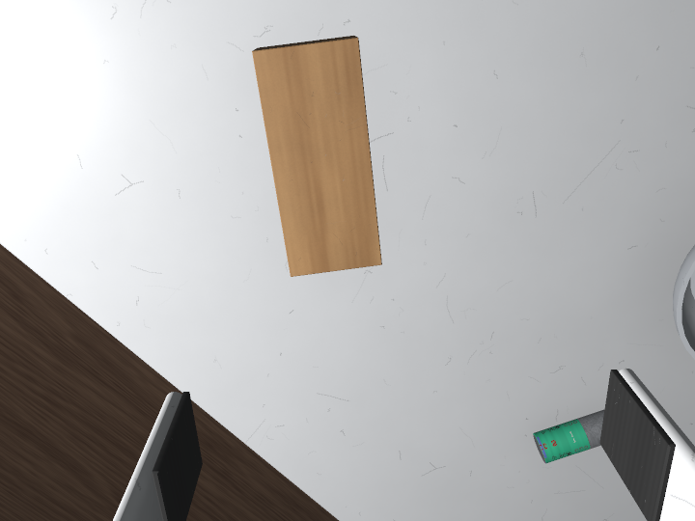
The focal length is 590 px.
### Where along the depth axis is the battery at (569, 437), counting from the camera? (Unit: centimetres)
about 39.7 centimetres

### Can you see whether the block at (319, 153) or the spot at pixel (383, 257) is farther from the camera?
the spot at pixel (383, 257)

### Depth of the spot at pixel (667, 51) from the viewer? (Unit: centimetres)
about 32.2 centimetres

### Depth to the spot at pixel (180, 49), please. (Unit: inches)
about 12.1 inches

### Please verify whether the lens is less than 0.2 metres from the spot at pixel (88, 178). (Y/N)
N

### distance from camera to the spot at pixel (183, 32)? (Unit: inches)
about 12.0 inches

